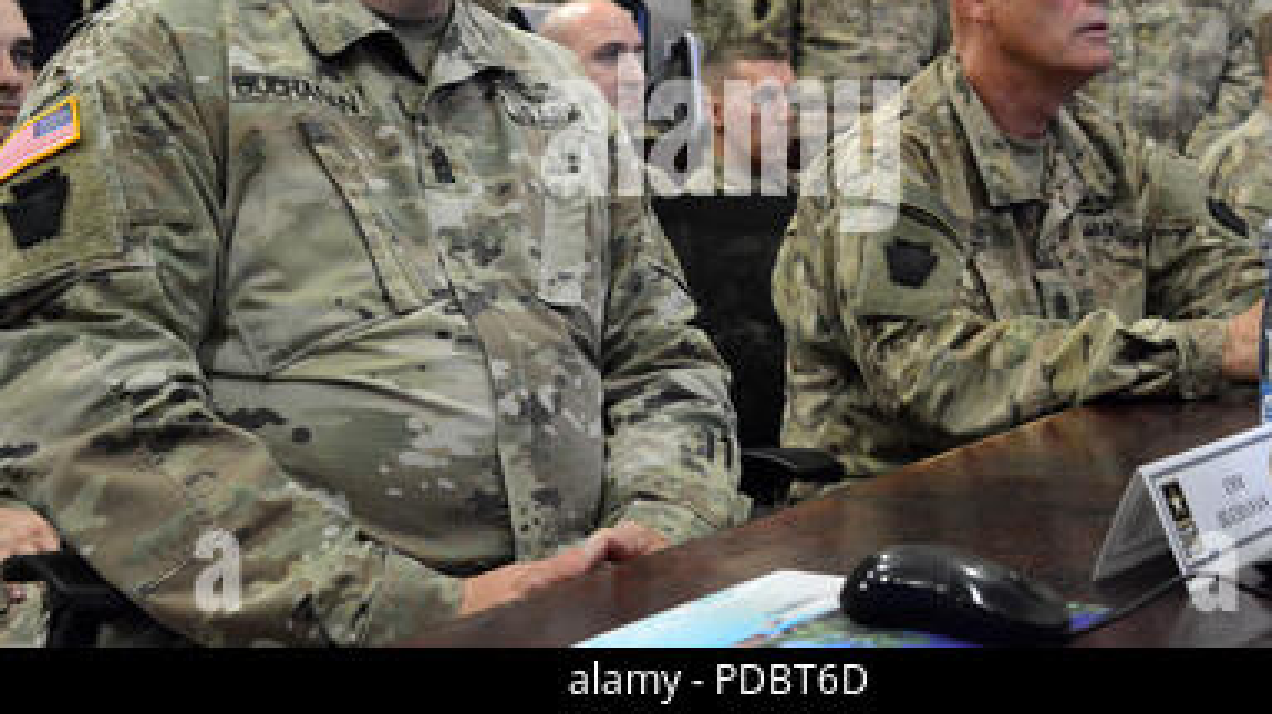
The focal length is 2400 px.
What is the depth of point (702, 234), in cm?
261.6
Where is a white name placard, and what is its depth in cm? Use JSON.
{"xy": [1210, 506], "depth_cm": 148.3}
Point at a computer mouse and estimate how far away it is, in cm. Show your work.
Location: (954, 596)
Edge pixels: (848, 579), (1071, 619)
Size in pixels = √((1071 − 848)² + (619 − 579)²) = 227 px
Real size ≈ 13.0 cm
Depth = focal length × real size / size in pixels = 2400 × 13.0 / 227 = 137.4 cm
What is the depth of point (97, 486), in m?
1.712
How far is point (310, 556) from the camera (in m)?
1.715
